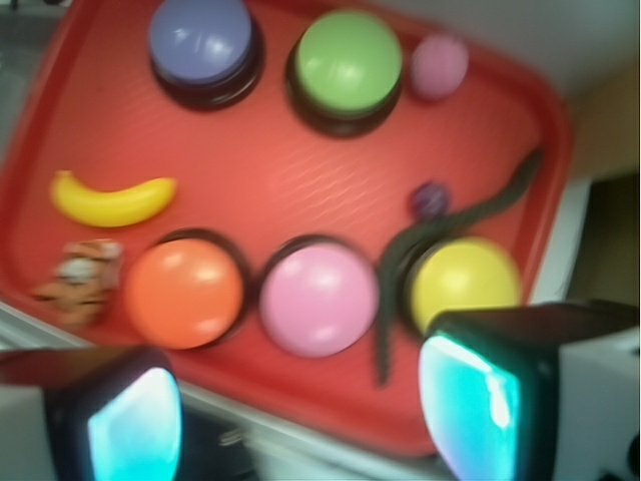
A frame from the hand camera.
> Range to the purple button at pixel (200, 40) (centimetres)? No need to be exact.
22 centimetres.
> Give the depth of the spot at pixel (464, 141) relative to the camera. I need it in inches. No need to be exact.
10 inches.
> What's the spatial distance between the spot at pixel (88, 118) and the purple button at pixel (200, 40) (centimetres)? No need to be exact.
11 centimetres.
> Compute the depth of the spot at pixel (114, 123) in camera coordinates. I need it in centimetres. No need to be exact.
25 centimetres.
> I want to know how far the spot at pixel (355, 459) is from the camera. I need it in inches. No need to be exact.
9 inches.
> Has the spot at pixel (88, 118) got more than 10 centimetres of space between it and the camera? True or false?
True.
